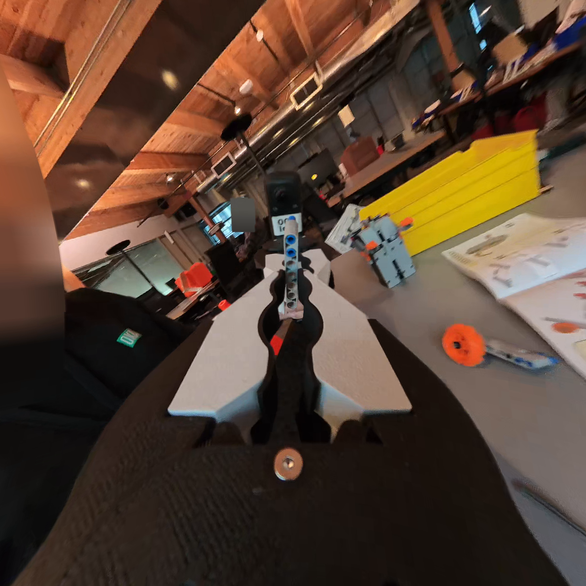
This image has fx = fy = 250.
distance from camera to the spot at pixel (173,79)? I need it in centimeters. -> I'd estimate 250.3 centimeters.
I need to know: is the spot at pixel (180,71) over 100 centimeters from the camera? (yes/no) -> Yes
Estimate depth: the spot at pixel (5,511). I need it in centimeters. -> Looks like 20.7 centimeters.
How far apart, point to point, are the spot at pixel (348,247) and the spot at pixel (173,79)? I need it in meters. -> approx 2.593 meters
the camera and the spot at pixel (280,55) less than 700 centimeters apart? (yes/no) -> Yes
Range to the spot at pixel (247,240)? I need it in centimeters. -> The camera is 352.1 centimeters from the spot at pixel (247,240).
